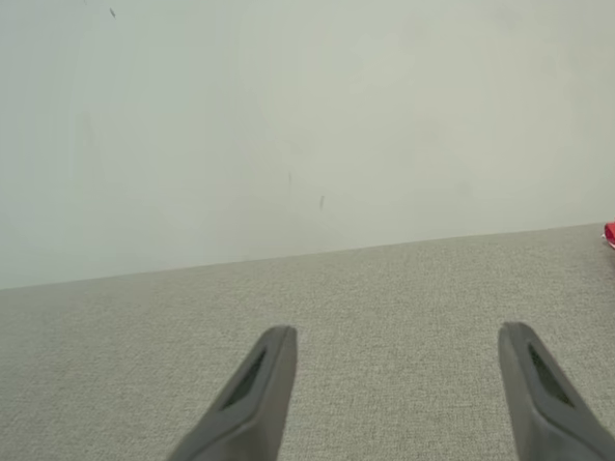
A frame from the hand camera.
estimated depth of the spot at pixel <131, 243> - 0.763 metres
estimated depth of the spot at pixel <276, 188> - 0.688 metres
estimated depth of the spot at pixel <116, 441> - 0.283 metres
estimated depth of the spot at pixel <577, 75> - 0.560 metres
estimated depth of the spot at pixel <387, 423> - 0.242 metres
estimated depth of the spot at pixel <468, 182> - 0.627 metres
